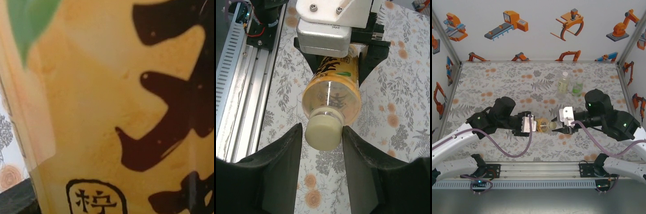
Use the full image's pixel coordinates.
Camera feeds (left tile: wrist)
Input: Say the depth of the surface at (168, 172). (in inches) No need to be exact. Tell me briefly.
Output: The depth is 2 in.
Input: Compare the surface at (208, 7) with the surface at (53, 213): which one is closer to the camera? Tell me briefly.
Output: Looks like the surface at (208, 7).
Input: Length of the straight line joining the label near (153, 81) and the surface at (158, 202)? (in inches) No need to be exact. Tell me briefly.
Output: My estimate is 1 in.
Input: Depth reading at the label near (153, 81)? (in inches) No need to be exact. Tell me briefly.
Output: Estimated at 2 in.
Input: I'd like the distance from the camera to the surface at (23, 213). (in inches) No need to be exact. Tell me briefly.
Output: Roughly 3 in.
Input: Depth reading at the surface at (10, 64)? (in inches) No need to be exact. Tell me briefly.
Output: About 2 in from the camera.
